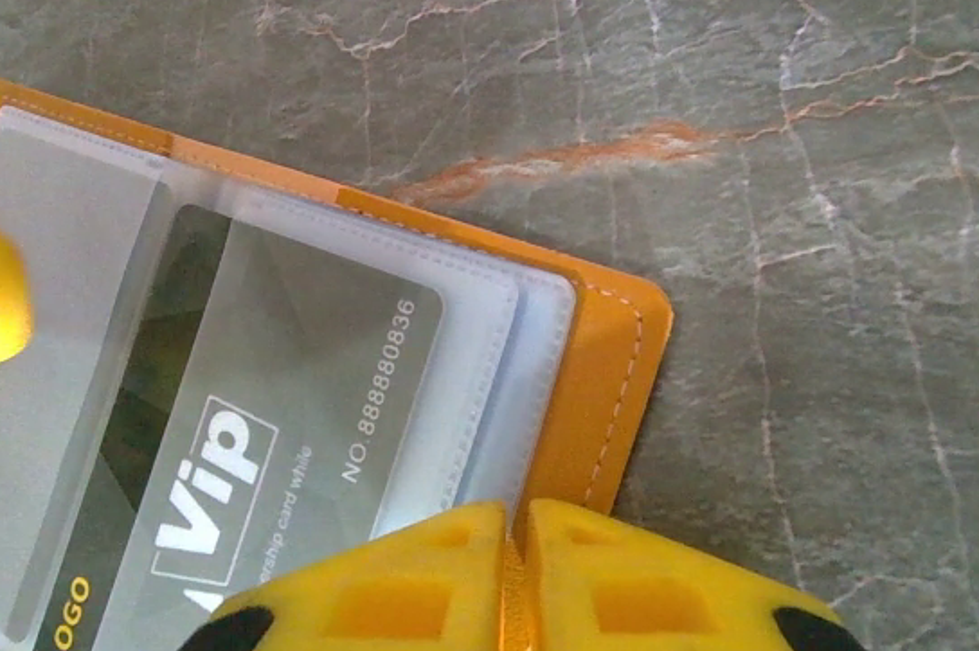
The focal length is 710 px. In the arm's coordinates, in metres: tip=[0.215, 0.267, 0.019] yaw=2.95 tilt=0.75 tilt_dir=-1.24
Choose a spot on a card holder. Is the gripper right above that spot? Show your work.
Card holder: pixel (612, 356)
Where the gripper would land: (540, 526)
Error right in the image ≈ 0.013 m
Error up in the image ≈ 0.024 m
Image right, in the arm's axes = (cos(yaw), sin(yaw)) = (cos(2.95), sin(2.95)) = (-0.982, 0.190)
Image up, in the arm's axes = (-sin(yaw), cos(yaw)) = (-0.190, -0.982)
Move = error right × image right + error up × image up = 0.013 × (-0.982, 0.190) + 0.024 × (-0.190, -0.982) = (-0.017, -0.021) m
Target = tip + move = (0.215, 0.267) + (-0.017, -0.021) = (0.198, 0.246) m
Distance to move = √((-0.017)² + (-0.021)²) = 0.027 m
Lined up (within 0.02 m)? 0.027 ≥ 0.02, so no
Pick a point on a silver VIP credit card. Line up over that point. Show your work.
Silver VIP credit card: pixel (243, 439)
Where the gripper would land: (540, 526)
Error right in the image ≈ -0.044 m
Error up in the image ≈ 0.012 m
Image right, in the arm's axes = (cos(yaw), sin(yaw)) = (cos(2.95), sin(2.95)) = (-0.982, 0.190)
Image up, in the arm's axes = (-sin(yaw), cos(yaw)) = (-0.190, -0.982)
Move = error right × image right + error up × image up = -0.044 × (-0.982, 0.190) + 0.012 × (-0.190, -0.982) = (0.041, -0.020) m
Target = tip + move = (0.215, 0.267) + (0.041, -0.020) = (0.256, 0.247) m
Distance to move = √(0.041² + (-0.020)²) = 0.046 m
Lined up to begin with (within 0.02 m)? 0.046 ≥ 0.02, so no
